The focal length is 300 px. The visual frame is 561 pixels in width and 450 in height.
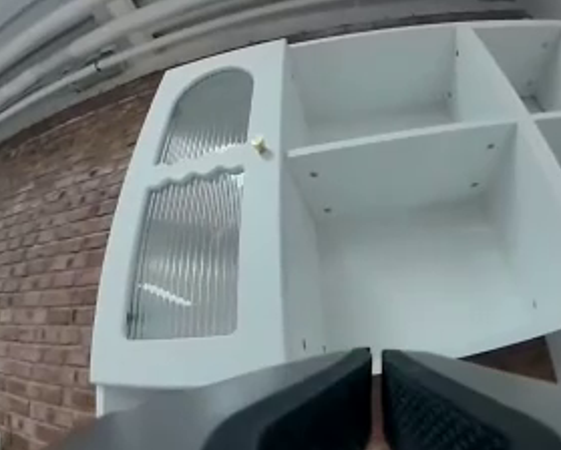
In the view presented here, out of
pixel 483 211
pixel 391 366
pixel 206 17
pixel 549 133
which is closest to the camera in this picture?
pixel 391 366

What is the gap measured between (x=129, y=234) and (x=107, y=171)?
81.7 centimetres

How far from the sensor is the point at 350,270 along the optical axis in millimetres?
612

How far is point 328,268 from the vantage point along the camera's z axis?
0.630 meters

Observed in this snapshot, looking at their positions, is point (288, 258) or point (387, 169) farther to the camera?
point (387, 169)

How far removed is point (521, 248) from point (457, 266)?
135mm

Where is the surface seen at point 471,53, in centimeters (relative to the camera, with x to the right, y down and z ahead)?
(37.2, -35.7, 47.6)

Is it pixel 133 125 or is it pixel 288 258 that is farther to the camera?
pixel 133 125

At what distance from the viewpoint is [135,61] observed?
4.766ft

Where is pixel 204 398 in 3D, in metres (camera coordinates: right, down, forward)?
(-0.022, 0.046, 0.079)

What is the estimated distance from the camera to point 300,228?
0.511 m

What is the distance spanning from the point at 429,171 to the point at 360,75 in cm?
32.3

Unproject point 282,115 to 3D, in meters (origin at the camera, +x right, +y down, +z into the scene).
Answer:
(-0.002, -0.186, 0.507)

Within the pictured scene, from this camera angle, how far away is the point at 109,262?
1.589 ft

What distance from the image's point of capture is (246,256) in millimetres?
402

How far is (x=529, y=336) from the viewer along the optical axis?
0.839 feet

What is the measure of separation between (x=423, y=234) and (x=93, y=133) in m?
1.457

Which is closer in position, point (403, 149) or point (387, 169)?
point (403, 149)

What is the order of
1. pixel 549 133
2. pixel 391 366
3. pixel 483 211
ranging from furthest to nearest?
pixel 483 211
pixel 549 133
pixel 391 366

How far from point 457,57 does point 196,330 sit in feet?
2.429

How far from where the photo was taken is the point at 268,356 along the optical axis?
0.337m

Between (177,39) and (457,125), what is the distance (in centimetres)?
130.6

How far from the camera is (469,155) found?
45.2 cm
